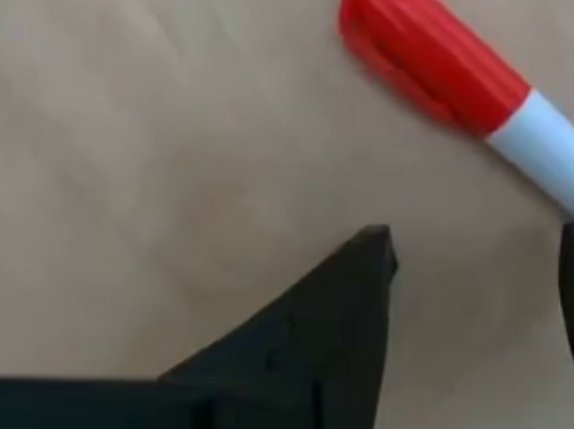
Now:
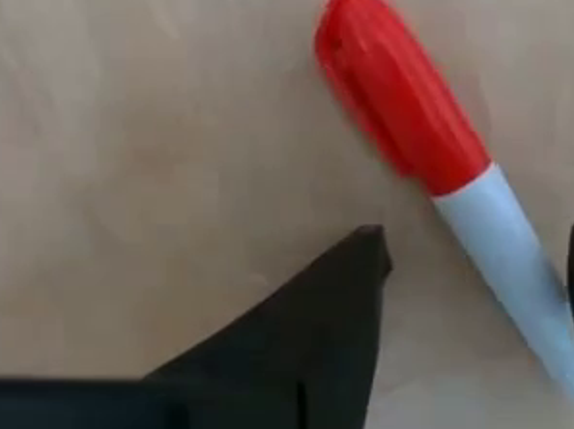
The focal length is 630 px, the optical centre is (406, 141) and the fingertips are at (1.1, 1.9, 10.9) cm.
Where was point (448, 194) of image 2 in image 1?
[499, 129]
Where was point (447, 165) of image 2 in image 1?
[490, 101]
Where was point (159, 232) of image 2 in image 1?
[239, 268]
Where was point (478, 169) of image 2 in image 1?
[520, 96]
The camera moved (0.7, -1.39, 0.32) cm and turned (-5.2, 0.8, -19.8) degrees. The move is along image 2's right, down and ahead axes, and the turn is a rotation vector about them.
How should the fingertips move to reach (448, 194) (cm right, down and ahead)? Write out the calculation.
In image 1: (499, 129)
Lens distortion: small
Corrected for the turn = (499, 129) rotated by (5.2, -0.8, 19.8) degrees = (499, 104)
Parallax in y = 104 - 194 = -90 px
Pixels from centre = 104 - 141 = -37 px
Depth = (focal length * move down - pixels from centre * move ahead) / parallax = (630 * (-1.39) - (-37) * 0.32) / (-90) = (-875.7 - (-11.84)) / (-90) = -863.86 / (-90) = 9.6 cm
Right of the camera = (x - centre x) * depth / focal length = (448 - 406) * 9.6 / 630 = 0.6 cm
Down from the camera = (y - centre y) * depth / focal length = (194 - 141) * 9.6 / 630 = 0.8 cm
From the fingertips = (right, down, depth) - fingertips = (0.6, 0.8, 9.6) - (1.1, 1.9, 10.9) = (-0.5, -1.1, -1.3) cm
Between the fingers? maybe
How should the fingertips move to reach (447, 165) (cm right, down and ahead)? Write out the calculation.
In image 1: (490, 101)
Lens distortion: small
Corrected for the turn = (490, 101) rotated by (5.2, -0.8, 19.8) degrees = (500, 74)
Parallax in y = 74 - 165 = -91 px
Pixels from centre = 74 - 141 = -67 px
Depth = (focal length * move down - pixels from centre * move ahead) / parallax = (630 * (-1.39) - (-67) * 0.32) / (-91) = (-875.7 - (-21.44)) / (-91) = -854.26 / (-91) = 9.4 cm
Right of the camera = (x - centre x) * depth / focal length = (447 - 406) * 9.4 / 630 = 0.6 cm
Down from the camera = (y - centre y) * depth / focal length = (165 - 141) * 9.4 / 630 = 0.4 cm
From the fingertips = (right, down, depth) - fingertips = (0.6, 0.4, 9.4) - (1.1, 1.9, 10.9) = (-0.5, -1.5, -1.5) cm
Between the fingers? no
